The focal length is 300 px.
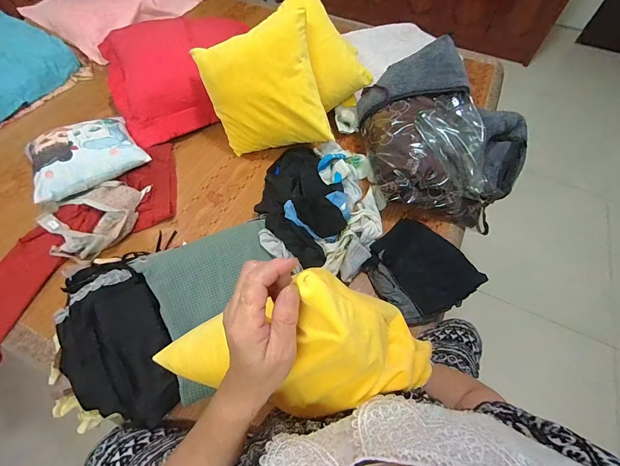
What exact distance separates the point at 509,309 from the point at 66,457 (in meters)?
1.694

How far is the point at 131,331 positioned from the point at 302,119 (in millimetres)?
692

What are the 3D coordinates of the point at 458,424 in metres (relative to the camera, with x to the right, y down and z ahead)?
(0.132, 0.170, 0.271)

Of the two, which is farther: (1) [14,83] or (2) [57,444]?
(1) [14,83]

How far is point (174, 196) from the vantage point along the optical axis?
35.94 inches

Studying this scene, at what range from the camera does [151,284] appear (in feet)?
2.239

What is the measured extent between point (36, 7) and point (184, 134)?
0.992 meters

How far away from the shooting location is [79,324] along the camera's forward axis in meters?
0.639

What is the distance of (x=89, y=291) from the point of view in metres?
0.666

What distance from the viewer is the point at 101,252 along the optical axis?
0.801m

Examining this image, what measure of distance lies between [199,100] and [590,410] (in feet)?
6.206

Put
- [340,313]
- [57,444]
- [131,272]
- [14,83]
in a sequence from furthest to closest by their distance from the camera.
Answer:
1. [14,83]
2. [57,444]
3. [131,272]
4. [340,313]

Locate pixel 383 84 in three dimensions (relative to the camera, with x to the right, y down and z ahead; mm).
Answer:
(224, -450, 920)

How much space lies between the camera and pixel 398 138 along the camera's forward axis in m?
0.822

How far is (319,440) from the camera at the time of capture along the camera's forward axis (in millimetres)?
284

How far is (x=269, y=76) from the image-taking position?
827mm

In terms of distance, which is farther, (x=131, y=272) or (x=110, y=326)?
(x=131, y=272)

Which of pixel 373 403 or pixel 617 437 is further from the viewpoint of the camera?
pixel 617 437

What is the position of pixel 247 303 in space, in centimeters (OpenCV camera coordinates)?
(-5.1, 5.7, 24.6)

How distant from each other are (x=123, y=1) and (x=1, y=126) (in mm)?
750

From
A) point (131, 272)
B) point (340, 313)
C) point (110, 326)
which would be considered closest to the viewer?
point (340, 313)

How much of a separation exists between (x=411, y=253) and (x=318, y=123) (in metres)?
0.465

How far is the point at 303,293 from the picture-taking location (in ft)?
0.851
